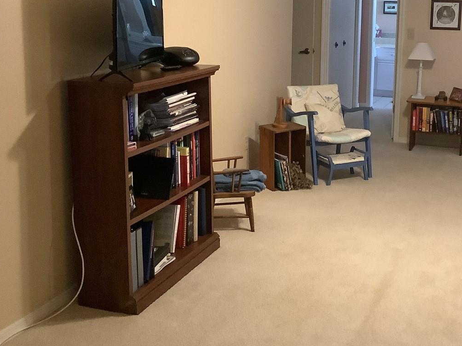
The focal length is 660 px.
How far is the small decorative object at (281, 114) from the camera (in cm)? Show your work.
Opposite edges: (284, 97), (280, 128)
Real size ≈ 24.8 cm
Apparent size = √((284 − 280)² + (128 − 97)²) = 31 px
Distance = focal length × real size / apparent size = 660 × 24.8 / 31 = 528.0 cm
